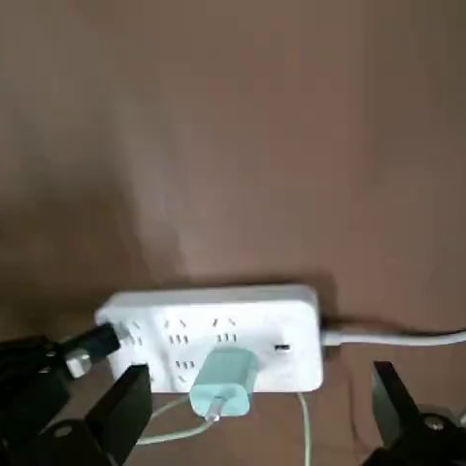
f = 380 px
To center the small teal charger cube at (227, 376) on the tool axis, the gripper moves 3.4 cm left and 6.2 cm down.
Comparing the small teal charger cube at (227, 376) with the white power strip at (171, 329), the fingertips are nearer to the small teal charger cube.
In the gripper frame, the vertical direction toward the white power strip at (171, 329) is down.
